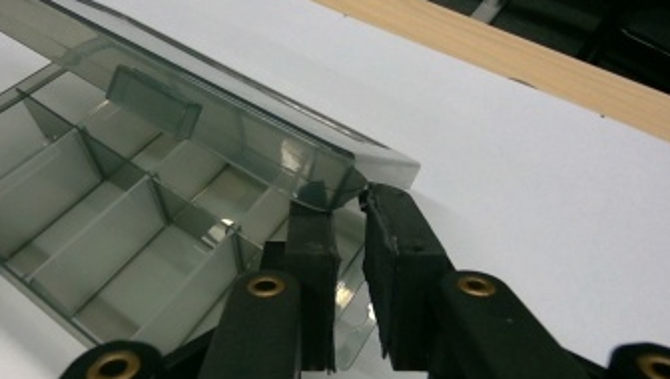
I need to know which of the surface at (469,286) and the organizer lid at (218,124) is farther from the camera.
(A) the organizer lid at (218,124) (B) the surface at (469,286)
A

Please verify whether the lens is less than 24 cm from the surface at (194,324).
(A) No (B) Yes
B

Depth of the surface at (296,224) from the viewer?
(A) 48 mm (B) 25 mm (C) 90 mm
C

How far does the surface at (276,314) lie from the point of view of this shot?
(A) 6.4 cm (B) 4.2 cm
A

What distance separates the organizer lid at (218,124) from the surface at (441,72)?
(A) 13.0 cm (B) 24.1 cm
B

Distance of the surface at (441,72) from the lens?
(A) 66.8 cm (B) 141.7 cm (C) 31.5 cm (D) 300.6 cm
C

